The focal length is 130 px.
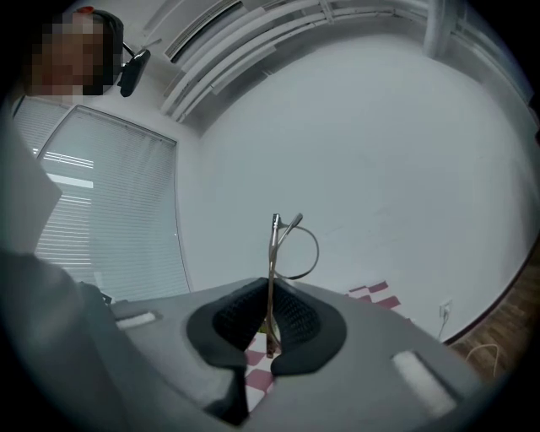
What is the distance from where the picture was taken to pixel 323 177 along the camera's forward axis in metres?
0.632

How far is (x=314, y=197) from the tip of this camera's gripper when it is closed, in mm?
610

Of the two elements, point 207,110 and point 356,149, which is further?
point 207,110

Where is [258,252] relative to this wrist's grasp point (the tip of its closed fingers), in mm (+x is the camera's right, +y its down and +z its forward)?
(-73, 180, 678)

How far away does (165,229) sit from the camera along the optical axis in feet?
2.300

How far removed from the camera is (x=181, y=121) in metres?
1.089

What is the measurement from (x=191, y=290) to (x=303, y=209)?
852mm

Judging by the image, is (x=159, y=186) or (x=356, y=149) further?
(x=159, y=186)

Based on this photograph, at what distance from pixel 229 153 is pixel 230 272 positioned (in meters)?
0.960

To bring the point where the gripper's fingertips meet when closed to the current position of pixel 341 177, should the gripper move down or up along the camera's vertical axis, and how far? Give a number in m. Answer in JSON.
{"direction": "up", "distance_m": 0.248}

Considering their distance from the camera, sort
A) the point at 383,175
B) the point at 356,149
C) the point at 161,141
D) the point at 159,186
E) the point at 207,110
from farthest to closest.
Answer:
the point at 207,110 > the point at 161,141 > the point at 159,186 > the point at 356,149 > the point at 383,175

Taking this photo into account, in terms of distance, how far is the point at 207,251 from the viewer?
92.4 cm

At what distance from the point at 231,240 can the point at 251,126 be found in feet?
3.028

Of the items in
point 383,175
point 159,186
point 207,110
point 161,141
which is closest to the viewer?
point 383,175

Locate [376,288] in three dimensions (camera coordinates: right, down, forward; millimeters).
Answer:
(441, 303, 399)

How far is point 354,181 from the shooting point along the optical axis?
55.4 cm

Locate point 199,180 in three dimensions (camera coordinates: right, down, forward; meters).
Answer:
(-0.687, -0.334, 1.104)

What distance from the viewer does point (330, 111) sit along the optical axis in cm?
62.6

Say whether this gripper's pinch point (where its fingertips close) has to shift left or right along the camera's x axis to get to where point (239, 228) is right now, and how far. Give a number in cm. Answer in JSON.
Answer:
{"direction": "left", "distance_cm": 21.7}

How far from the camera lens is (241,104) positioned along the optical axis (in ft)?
3.366

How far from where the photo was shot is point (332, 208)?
60.1 cm

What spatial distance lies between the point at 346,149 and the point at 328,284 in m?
0.712

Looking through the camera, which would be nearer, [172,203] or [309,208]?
[309,208]

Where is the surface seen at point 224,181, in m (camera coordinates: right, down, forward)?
(-0.378, -0.278, 0.986)

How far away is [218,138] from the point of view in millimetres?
1109

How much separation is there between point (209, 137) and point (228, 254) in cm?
123.4

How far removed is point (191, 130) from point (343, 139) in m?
1.631
